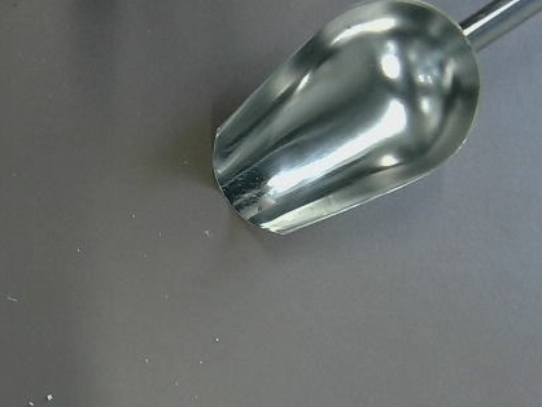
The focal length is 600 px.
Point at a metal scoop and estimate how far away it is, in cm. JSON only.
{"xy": [355, 108], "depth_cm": 32.7}
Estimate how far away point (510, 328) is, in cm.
36.3
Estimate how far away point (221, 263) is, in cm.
35.1
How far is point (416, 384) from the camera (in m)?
0.360
